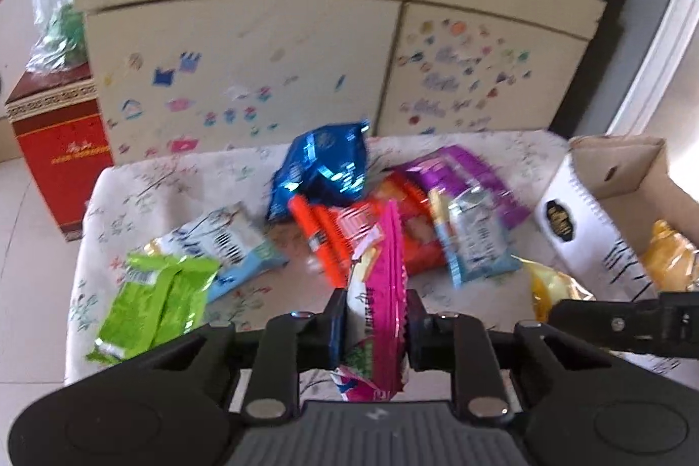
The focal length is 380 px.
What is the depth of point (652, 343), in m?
0.08
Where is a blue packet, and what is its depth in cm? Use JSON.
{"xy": [323, 167], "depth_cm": 26.5}
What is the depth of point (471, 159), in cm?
32.7
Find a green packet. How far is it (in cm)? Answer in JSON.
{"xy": [160, 301], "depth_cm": 19.1}
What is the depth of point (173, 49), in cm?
24.6
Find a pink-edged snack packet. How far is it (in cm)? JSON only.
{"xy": [371, 372], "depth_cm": 11.1}
